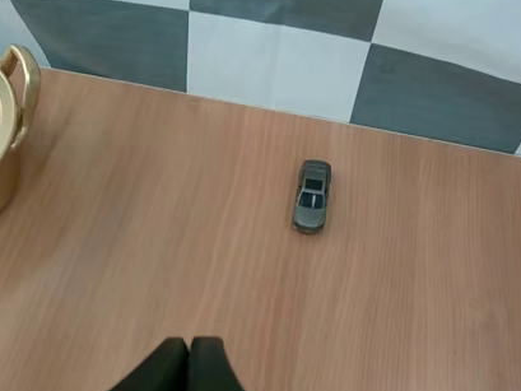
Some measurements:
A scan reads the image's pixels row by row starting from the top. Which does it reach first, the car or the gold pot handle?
the gold pot handle

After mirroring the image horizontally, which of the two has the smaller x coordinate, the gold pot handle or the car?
the car

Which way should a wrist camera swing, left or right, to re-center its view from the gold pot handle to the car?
right

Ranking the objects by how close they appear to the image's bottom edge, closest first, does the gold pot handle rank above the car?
no

